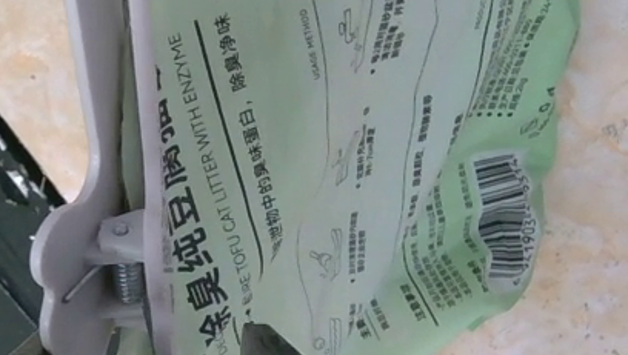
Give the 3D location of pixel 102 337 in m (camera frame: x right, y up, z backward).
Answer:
(-0.044, -0.034, -0.133)

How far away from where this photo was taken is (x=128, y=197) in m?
0.130

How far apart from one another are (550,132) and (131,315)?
0.850ft

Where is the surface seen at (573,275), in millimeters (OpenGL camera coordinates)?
(138, -55, -392)

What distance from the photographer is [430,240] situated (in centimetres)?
30.6

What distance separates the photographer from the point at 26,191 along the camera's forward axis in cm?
36.5

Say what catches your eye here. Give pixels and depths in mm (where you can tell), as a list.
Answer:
- green litter bag (388,99)
- grey clip (105,151): 123 mm

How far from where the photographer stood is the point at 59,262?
0.385 feet

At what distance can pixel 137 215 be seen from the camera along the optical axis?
129mm

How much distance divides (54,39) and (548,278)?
296mm

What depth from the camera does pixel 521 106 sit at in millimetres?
314

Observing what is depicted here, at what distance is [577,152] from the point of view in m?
0.365

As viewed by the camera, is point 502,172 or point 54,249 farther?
point 502,172

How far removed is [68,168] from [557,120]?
0.253 meters

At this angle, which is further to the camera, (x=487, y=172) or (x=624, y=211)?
(x=624, y=211)

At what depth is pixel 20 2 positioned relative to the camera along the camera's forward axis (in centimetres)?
32.6

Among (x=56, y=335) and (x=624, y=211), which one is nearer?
(x=56, y=335)

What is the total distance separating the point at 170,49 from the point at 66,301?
0.174 ft
